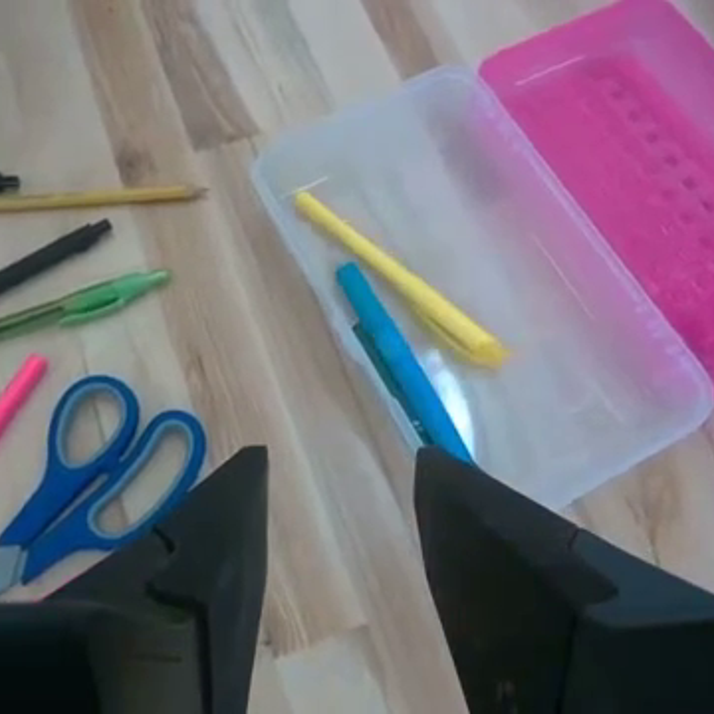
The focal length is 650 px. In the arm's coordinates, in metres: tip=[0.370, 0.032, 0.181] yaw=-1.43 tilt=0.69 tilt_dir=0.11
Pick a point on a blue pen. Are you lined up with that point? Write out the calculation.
Blue pen: at (379, 326)
Where the gripper would land, going straight down: (296, 543)
Offset right in the picture ~ 0.042 m
Offset up in the picture ~ 0.101 m
Picture right, in the arm's axes = (cos(yaw), sin(yaw)) = (cos(-1.43), sin(-1.43)) = (0.140, -0.990)
Picture up, in the arm's axes = (-sin(yaw), cos(yaw)) = (0.990, 0.140)
Move = offset right * picture right + offset up * picture up = 0.042 * (0.140, -0.990) + 0.101 * (0.990, 0.140) = (0.106, -0.027) m
Goal = tip + move = (0.370, 0.032) + (0.106, -0.027) = (0.476, 0.005) m
Length of the move = sqrt(0.106**2 + (-0.027)**2) = 0.109 m
Lined up (within 0.02 m)? 0.109 >= 0.02, so no
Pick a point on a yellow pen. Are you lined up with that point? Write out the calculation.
Yellow pen: at (459, 330)
Where the gripper would land, going straight down: (296, 543)
Offset right in the picture ~ 0.080 m
Offset up in the picture ~ 0.100 m
Picture right, in the arm's axes = (cos(yaw), sin(yaw)) = (cos(-1.43), sin(-1.43)) = (0.140, -0.990)
Picture up, in the arm's axes = (-sin(yaw), cos(yaw)) = (0.990, 0.140)
Move = offset right * picture right + offset up * picture up = 0.080 * (0.140, -0.990) + 0.100 * (0.990, 0.140) = (0.110, -0.065) m
Goal = tip + move = (0.370, 0.032) + (0.110, -0.065) = (0.480, -0.033) m
Length of the move = sqrt(0.110**2 + (-0.065)**2) = 0.128 m
Lined up (within 0.02 m)? 0.128 >= 0.02, so no
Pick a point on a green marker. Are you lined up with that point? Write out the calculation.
Green marker: at (96, 300)
Where the gripper would land, going straight down: (296, 543)
Offset right in the picture ~ -0.100 m
Offset up in the picture ~ 0.116 m
Picture right, in the arm's axes = (cos(yaw), sin(yaw)) = (cos(-1.43), sin(-1.43)) = (0.140, -0.990)
Picture up, in the arm's axes = (-sin(yaw), cos(yaw)) = (0.990, 0.140)
Move = offset right * picture right + offset up * picture up = -0.100 * (0.140, -0.990) + 0.116 * (0.990, 0.140) = (0.101, 0.115) m
Goal = tip + move = (0.370, 0.032) + (0.101, 0.115) = (0.471, 0.147) m
Length of the move = sqrt(0.101**2 + 0.115**2) = 0.153 m
Lined up (within 0.02 m)? 0.153 >= 0.02, so no
